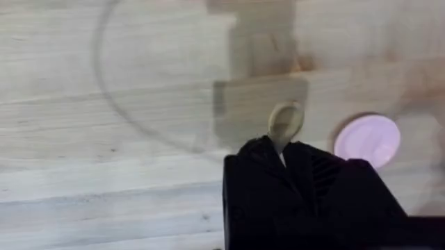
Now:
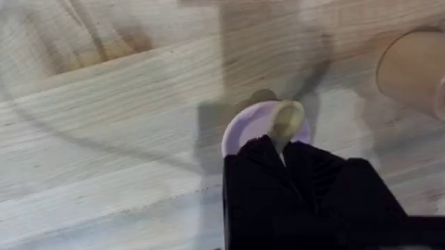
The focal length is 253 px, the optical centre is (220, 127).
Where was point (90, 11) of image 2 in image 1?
[283, 42]
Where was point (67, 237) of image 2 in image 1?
[204, 190]
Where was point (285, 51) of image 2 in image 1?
[394, 84]
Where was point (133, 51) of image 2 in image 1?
[299, 69]
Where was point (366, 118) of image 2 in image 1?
[440, 140]
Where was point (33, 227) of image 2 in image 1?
[187, 178]
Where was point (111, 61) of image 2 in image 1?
[283, 73]
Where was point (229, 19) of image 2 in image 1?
[364, 58]
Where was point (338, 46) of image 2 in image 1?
[431, 85]
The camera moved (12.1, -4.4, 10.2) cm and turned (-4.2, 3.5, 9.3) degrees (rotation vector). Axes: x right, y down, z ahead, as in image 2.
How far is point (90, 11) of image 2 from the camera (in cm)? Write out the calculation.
In image 1: (283, 42)
Lens distortion: small
Corrected for the turn = (283, 42) rotated by (4.2, -3.5, -9.3) degrees = (252, 14)
Disparity in x = 252 − 90 = 162 px
Pixels from centre = 252 − 220 = 32 px
Depth = (focal length × move right − pixels from centre × move ahead) ÷ disparity = (253 × 12.1 − 32 × 10.2) ÷ 162 = (3061.3 − 326.4) ÷ 162 = 2734.9 ÷ 162 = 16.9 cm
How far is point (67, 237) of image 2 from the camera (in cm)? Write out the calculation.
In image 1: (204, 190)
Lens distortion: small
Corrected for the turn = (204, 190) rotated by (4.2, -3.5, -9.3) degrees = (198, 174)
Disparity in x = 198 − 67 = 131 px
Pixels from centre = 198 − 220 = -22 px
Depth = (focal length × move right − pixels from centre × move ahead) ÷ disparity = (253 × 12.1 − (-22) × 10.2) ÷ 131 = (3061.3 − (-224.4)) ÷ 131 = 3285.7 ÷ 131 = 25.1 cm
